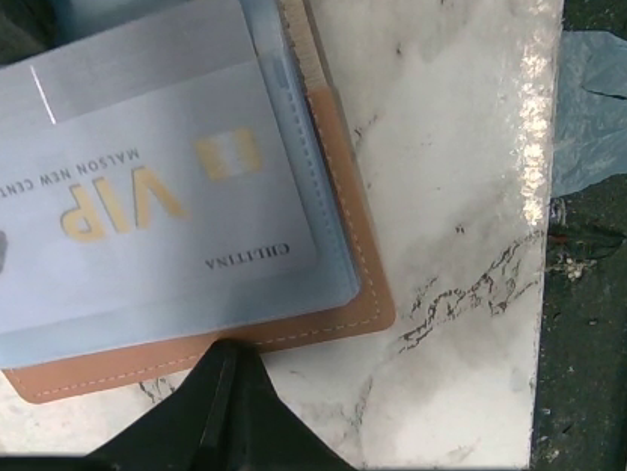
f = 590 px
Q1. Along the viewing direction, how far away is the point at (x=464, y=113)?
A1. I'd estimate 11.7 centimeters.

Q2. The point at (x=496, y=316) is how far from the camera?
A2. About 13.8 centimeters.

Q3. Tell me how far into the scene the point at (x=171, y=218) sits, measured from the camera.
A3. I'd estimate 11.8 centimeters.

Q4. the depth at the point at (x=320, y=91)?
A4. It's roughly 11.3 centimeters from the lens.

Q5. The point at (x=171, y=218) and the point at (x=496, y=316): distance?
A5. Close to 7.6 centimeters.

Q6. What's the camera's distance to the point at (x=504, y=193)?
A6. Depth: 12.4 centimeters.

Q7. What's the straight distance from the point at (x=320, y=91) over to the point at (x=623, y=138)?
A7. It's about 6.7 centimeters.

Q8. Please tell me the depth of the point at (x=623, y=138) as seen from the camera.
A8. The point at (x=623, y=138) sits about 13.3 centimeters away.

